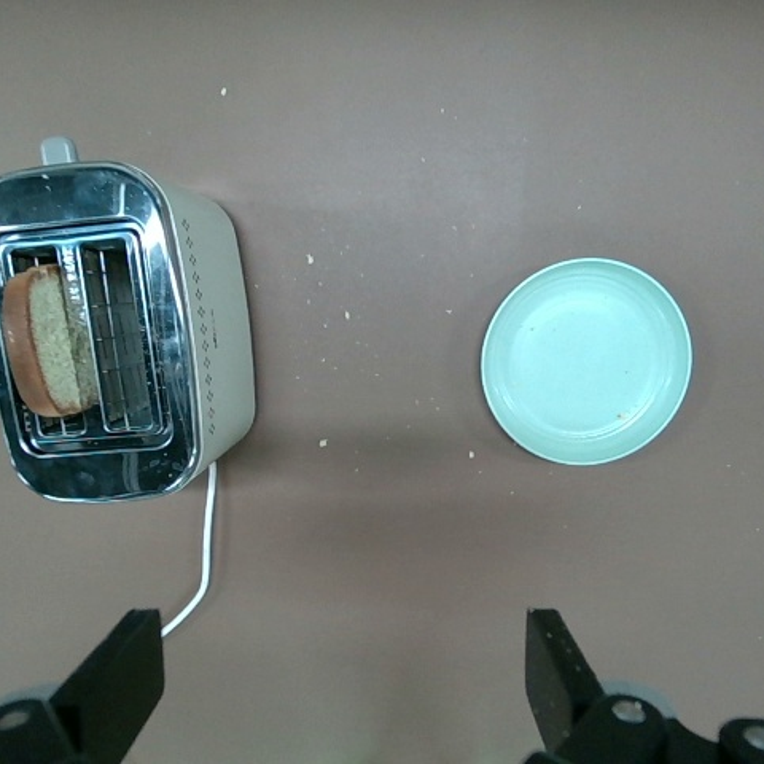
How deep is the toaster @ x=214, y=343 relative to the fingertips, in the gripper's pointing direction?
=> 34.1 cm
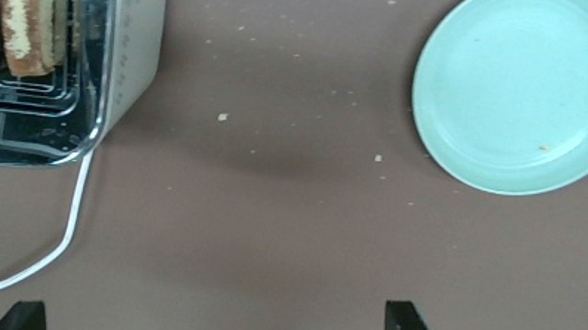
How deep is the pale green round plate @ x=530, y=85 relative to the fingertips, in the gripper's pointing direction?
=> 35.4 cm
